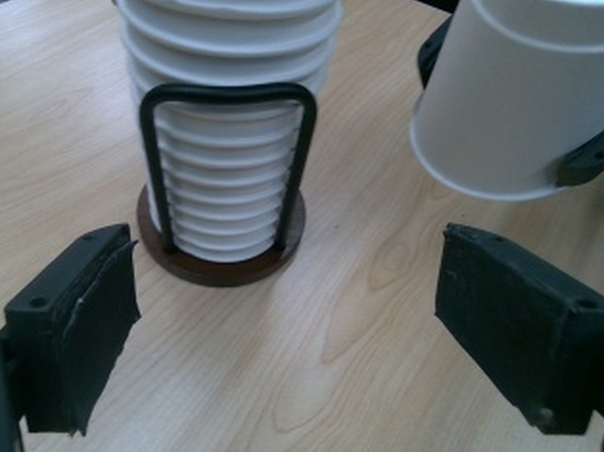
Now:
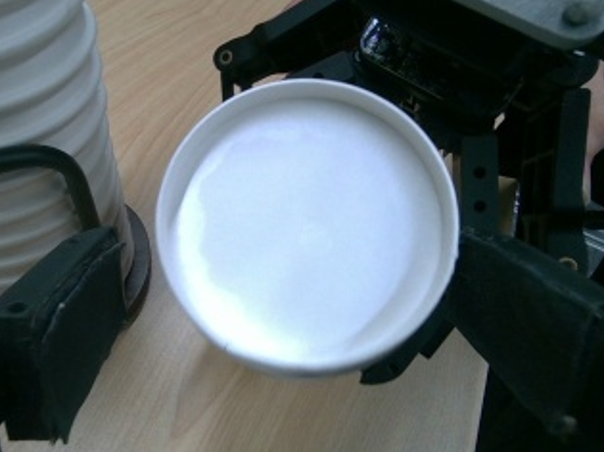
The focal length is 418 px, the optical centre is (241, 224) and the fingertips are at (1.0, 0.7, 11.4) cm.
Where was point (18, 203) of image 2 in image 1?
[260, 132]
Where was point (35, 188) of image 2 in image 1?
[277, 121]
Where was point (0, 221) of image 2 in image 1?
[246, 143]
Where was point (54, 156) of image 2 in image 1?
[305, 94]
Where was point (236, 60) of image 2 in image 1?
[433, 47]
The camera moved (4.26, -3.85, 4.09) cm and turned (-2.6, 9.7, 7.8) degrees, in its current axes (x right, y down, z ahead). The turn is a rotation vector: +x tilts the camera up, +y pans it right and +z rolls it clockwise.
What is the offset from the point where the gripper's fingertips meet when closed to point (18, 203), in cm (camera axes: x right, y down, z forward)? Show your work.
In image 1: (260, 132)
Lens distortion: small
Without the rotation = (260, 132) rotated by (2.6, -9.7, -7.8) degrees = (175, 114)
Shift in x = 175 - 18 = 157 px
Pixels from centre = 175 - 241 = -66 px
Depth = (focal length * move right - pixels from centre * move ahead) / shift = (418 * 4.26 - (-66) * 4.09) / 157 = (1780.68 - (-269.94)) / 157 = 2050.62 / 157 = 13.1 cm
Right of the camera = (x - centre x) * depth / focal length = (18 - 241) * 13.1 / 418 = -7.0 cm
Down from the camera = (y - centre y) * depth / focal length = (203 - 224) * 13.1 / 418 = -0.7 cm
From the fingertips = (right, down, depth) - fingertips = (-7.0, -0.7, 13.1) - (1.0, 0.7, 11.4) = (-8.0, -1.4, 1.7) cm
Between the fingers? no
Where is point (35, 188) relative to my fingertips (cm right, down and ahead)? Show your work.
In image 1: (277, 121)
Lens distortion: small
Without the rotation = (277, 121) rotated by (2.6, -9.7, -7.8) degrees = (190, 101)
Shift in x = 190 - 35 = 155 px
Pixels from centre = 190 - 241 = -51 px
Depth = (focal length * move right - pixels from centre * move ahead) / shift = (418 * 4.26 - (-51) * 4.09) / 155 = (1780.68 - (-208.59)) / 155 = 1989.27 / 155 = 12.8 cm
Right of the camera = (x - centre x) * depth / focal length = (35 - 241) * 12.8 / 418 = -6.3 cm
Down from the camera = (y - centre y) * depth / focal length = (188 - 224) * 12.8 / 418 = -1.1 cm
From the fingertips = (right, down, depth) - fingertips = (-6.3, -1.1, 12.8) - (1.0, 0.7, 11.4) = (-7.3, -1.8, 1.4) cm
Between the fingers? no
